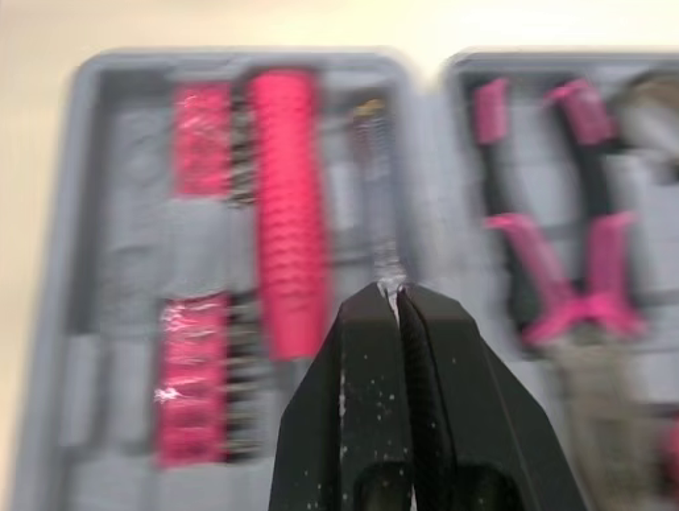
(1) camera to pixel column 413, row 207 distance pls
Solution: 16.4 cm.
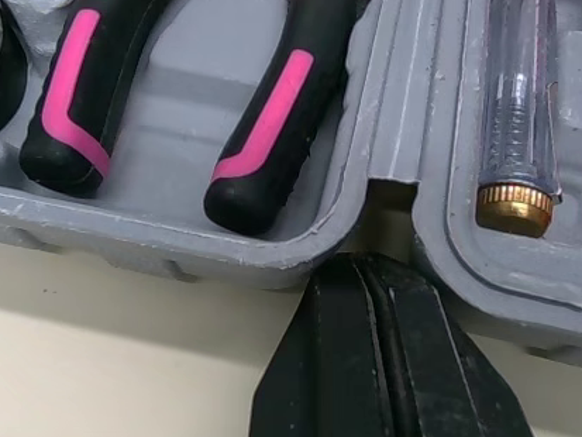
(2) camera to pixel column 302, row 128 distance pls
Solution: 9.1 cm.
